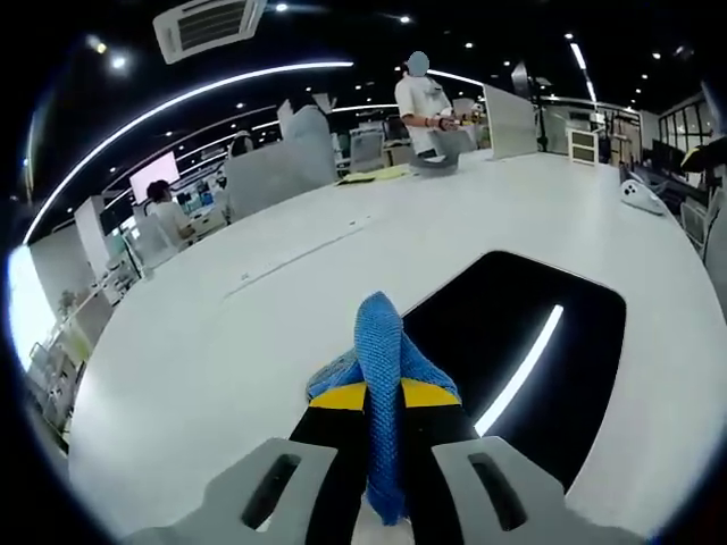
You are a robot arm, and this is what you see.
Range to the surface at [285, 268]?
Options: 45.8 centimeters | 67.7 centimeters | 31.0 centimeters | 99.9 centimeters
31.0 centimeters
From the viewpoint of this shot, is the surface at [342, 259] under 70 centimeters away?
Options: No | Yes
Yes
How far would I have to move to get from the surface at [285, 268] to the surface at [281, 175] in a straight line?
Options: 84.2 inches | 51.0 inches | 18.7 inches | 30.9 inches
30.9 inches
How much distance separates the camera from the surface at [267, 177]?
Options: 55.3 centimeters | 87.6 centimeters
87.6 centimeters
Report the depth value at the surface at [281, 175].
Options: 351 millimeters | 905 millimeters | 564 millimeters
905 millimeters
